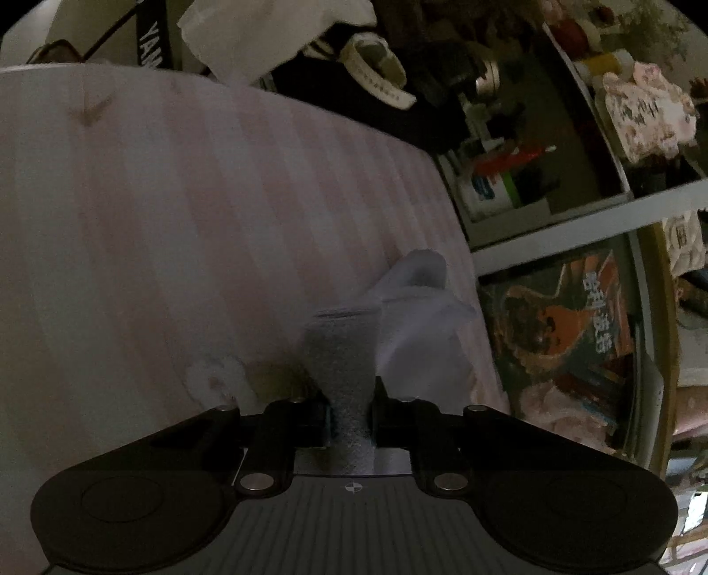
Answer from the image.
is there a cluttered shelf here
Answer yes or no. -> yes
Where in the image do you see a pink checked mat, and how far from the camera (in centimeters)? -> <177, 221>, 12.6 cm
